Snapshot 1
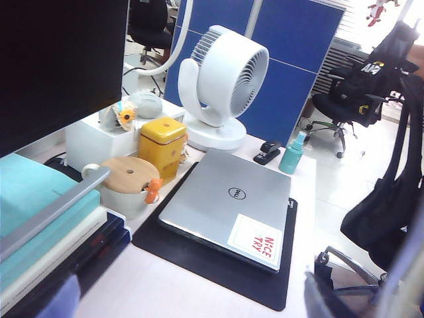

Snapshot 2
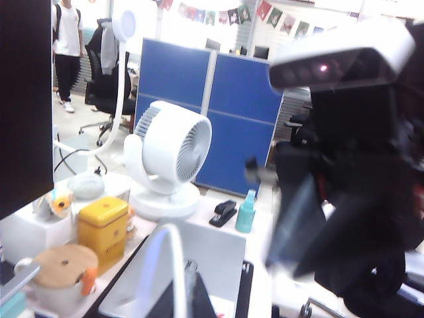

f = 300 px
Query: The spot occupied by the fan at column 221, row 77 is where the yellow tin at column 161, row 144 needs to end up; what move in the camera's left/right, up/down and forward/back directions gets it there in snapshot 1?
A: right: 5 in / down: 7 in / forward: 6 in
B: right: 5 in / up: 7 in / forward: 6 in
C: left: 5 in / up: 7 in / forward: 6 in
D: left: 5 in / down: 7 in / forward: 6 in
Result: B
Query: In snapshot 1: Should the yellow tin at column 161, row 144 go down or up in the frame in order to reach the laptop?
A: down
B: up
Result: A
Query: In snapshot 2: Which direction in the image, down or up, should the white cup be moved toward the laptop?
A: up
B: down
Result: A
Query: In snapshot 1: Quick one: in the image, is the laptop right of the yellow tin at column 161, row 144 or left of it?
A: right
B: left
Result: A
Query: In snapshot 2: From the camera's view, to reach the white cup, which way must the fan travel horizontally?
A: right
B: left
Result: B
